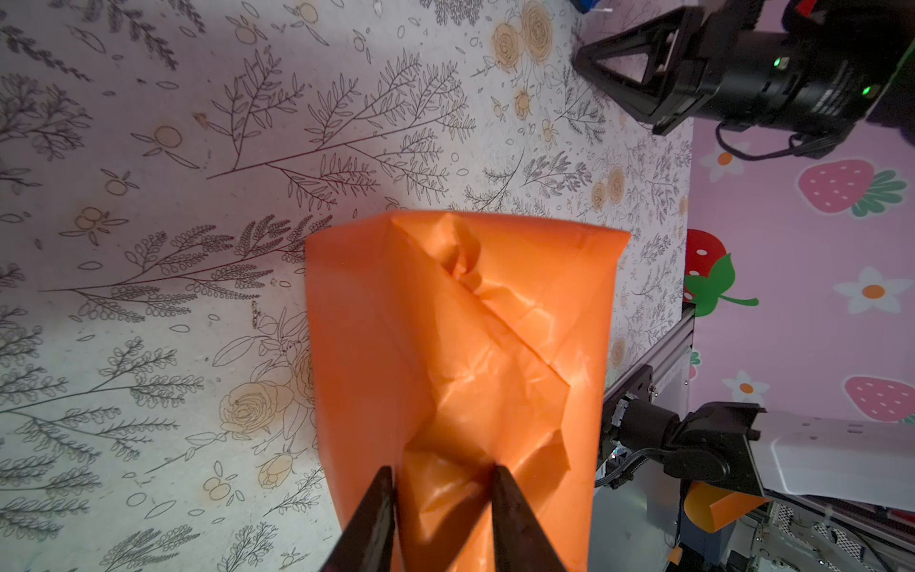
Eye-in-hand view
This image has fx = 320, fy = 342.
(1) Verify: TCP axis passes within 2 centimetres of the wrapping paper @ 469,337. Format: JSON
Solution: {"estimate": false}
